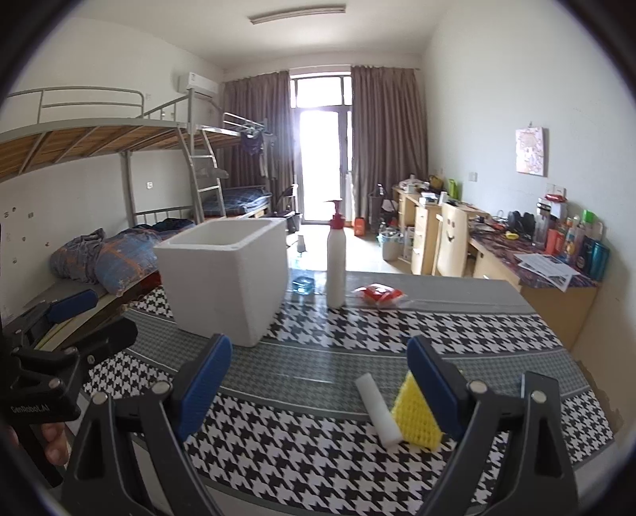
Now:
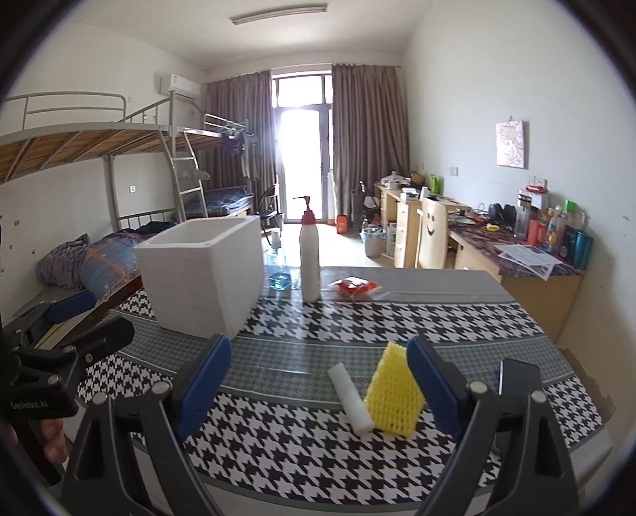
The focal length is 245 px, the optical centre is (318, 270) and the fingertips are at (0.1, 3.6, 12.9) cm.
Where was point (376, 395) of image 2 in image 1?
[404, 406]
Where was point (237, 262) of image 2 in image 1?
[262, 266]
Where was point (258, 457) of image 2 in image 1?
[283, 468]
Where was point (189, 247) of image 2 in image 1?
[214, 250]
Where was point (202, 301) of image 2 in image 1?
[225, 305]
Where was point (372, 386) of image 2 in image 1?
[400, 398]
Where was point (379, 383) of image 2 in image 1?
[407, 394]
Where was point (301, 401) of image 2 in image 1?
[328, 411]
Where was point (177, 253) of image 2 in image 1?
[202, 255]
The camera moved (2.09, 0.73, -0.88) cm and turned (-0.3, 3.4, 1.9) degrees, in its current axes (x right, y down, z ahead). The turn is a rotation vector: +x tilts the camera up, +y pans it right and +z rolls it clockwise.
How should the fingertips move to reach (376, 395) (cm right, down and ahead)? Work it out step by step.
In image 1: (404, 406)
Lens distortion: too large to triangulate
Depth by eye: about 23.6 cm
Right of the camera: about 6.3 cm
Down from the camera: about 13.6 cm
Offset = (right, down, depth) - fingertips = (6.3, 13.6, 23.6) - (0.1, 3.6, 12.9) = (6.2, 10.0, 10.7) cm
Would closing now pinch that exact spot? no
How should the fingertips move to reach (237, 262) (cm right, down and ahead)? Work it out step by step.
In image 1: (262, 266)
Lens distortion: too large to triangulate
Depth by eye: about 35.3 cm
Right of the camera: about -12.2 cm
Down from the camera: about -1.2 cm
Offset = (right, down, depth) - fingertips = (-12.2, -1.2, 35.3) - (0.1, 3.6, 12.9) = (-12.3, -4.8, 22.4) cm
Would closing now pinch that exact spot? no
